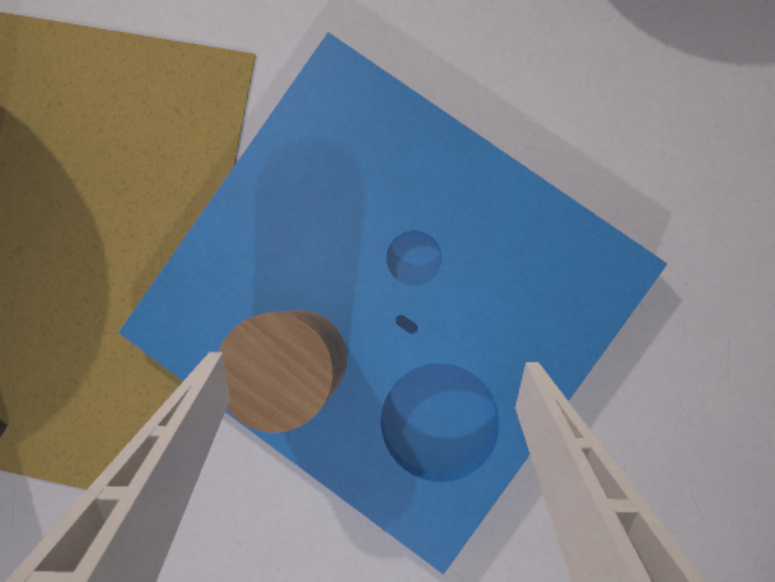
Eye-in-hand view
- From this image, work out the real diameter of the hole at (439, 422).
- About 5.1 centimetres.
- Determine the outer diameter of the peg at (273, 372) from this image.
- About 4.3 centimetres.
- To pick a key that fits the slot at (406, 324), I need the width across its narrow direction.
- About 0.5 centimetres.
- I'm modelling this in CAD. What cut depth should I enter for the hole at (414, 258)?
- About 0.5 centimetres.
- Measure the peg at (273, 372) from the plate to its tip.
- About 3.7 centimetres.
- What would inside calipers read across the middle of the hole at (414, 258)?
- About 2.4 centimetres.
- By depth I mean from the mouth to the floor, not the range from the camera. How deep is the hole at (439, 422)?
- About 1.1 centimetres.
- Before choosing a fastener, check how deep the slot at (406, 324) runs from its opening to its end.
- About 0.9 centimetres.
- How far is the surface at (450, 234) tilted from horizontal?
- About 0 deg.
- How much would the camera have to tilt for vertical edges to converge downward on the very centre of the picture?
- About 3 deg.
